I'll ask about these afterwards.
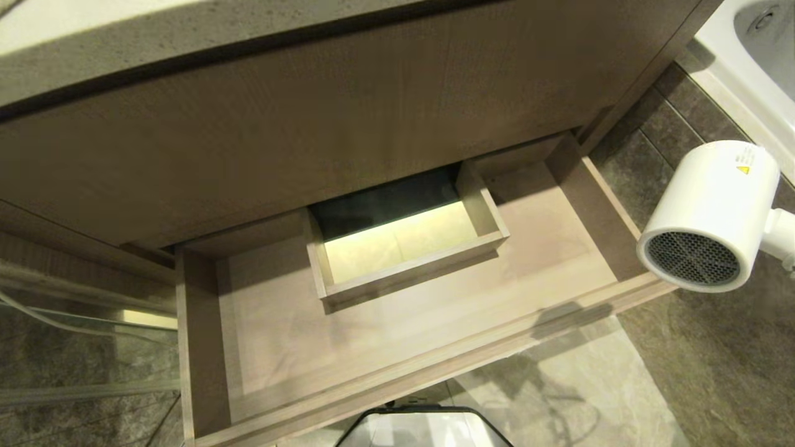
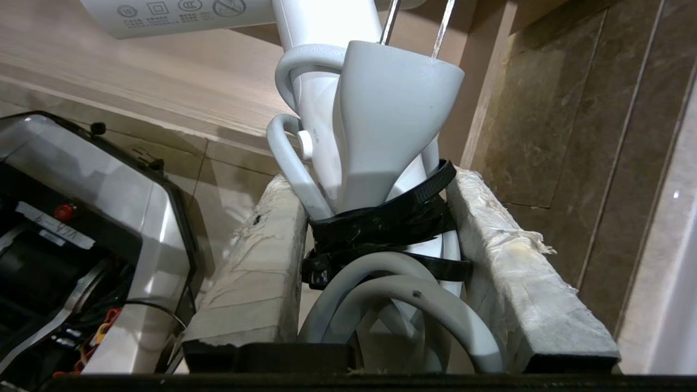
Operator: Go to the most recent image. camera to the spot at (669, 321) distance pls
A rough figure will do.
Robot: It's about 347 millimetres away.
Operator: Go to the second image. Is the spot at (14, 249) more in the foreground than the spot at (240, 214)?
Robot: yes
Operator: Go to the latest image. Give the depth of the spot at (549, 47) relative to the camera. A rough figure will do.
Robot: The camera is 577 millimetres from the spot at (549, 47).
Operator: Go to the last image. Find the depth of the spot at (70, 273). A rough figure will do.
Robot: Close to 582 millimetres.
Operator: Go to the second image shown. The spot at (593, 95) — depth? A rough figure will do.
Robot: It's 456 millimetres away.
